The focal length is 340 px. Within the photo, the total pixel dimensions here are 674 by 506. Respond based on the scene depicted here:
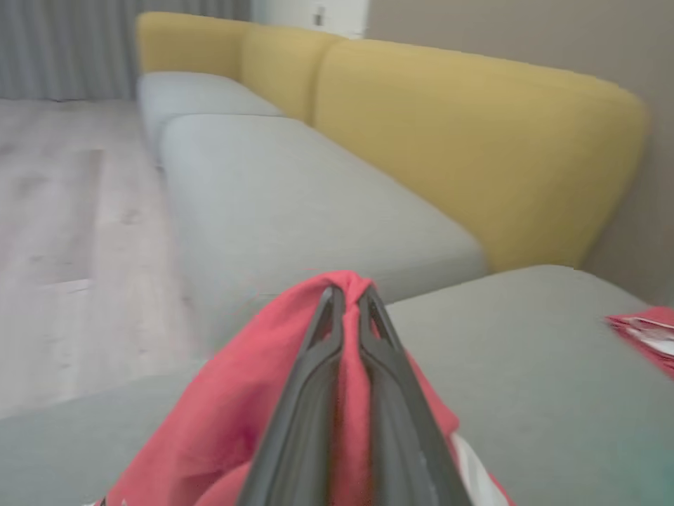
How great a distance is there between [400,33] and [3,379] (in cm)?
170.6

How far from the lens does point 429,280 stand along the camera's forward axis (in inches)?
25.77

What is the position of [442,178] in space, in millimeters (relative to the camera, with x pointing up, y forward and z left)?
(197, 899, -278)

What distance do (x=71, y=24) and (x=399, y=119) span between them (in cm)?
294.3

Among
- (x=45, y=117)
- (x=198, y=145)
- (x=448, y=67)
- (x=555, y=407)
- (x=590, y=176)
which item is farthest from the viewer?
(x=45, y=117)

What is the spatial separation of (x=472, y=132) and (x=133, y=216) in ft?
4.035

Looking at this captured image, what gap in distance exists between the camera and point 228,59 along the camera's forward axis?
2.353 meters

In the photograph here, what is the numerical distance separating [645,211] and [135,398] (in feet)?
3.424

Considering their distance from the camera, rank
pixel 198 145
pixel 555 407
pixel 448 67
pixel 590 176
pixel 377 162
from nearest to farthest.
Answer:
pixel 555 407
pixel 590 176
pixel 448 67
pixel 198 145
pixel 377 162

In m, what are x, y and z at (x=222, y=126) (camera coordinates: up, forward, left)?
(0.430, 1.188, 0.390)

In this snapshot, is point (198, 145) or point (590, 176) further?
point (198, 145)

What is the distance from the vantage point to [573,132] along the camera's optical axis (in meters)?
0.631

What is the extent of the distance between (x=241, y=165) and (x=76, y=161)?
1.341 meters

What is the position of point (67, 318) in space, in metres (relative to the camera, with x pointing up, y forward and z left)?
(-0.167, 0.872, 0.694)

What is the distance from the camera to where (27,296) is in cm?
91.5

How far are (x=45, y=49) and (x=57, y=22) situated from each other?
0.218m

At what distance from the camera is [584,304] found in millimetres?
520

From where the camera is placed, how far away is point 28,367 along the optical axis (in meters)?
0.741

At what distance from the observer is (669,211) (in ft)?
2.361

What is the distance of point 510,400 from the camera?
1.113 ft

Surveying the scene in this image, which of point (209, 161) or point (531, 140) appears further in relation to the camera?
point (209, 161)

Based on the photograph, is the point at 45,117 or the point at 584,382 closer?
the point at 584,382

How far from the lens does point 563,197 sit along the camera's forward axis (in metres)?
0.680
